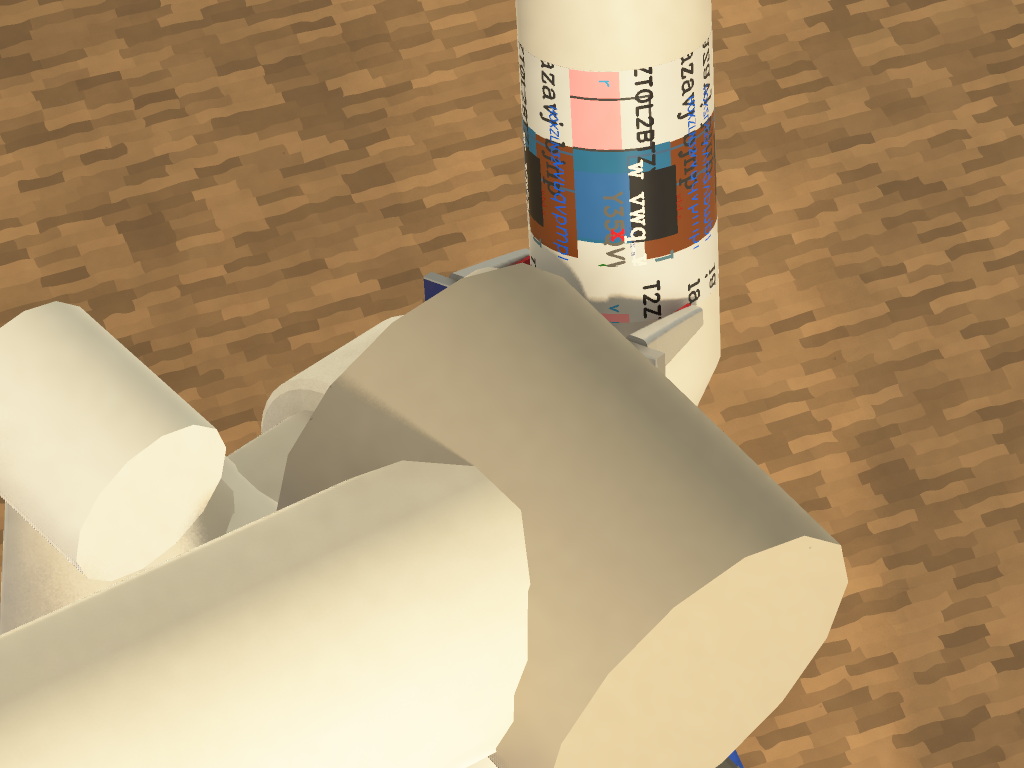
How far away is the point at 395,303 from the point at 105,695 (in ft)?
7.381

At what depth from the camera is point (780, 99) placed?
10.624ft

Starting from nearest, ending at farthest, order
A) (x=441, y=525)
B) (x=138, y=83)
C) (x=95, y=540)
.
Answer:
(x=441, y=525)
(x=95, y=540)
(x=138, y=83)

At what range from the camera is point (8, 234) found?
3.131 metres

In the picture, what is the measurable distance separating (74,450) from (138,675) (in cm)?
33.2

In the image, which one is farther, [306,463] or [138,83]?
[138,83]

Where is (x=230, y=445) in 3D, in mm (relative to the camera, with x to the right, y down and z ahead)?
(-237, 52, 3000)

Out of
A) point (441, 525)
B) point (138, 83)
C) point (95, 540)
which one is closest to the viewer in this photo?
point (441, 525)

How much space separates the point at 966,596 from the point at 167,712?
2.122 metres

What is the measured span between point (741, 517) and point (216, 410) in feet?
6.968

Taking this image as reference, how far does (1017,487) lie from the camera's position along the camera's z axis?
2.988 metres

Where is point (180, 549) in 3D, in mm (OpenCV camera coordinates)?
(-115, 57, 1236)

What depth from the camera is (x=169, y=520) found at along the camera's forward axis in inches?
47.85

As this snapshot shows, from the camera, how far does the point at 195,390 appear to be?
303.3cm

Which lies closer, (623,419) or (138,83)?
(623,419)

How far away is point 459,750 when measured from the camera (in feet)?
2.994

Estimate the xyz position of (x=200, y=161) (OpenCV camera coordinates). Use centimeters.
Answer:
(-27.8, -19.9, 318.3)

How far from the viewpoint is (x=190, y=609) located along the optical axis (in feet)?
2.863

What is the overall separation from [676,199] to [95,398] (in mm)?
301

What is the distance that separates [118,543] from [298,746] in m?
0.340

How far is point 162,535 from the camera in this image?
3.997 ft

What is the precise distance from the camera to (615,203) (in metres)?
1.388

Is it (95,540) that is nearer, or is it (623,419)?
(623,419)
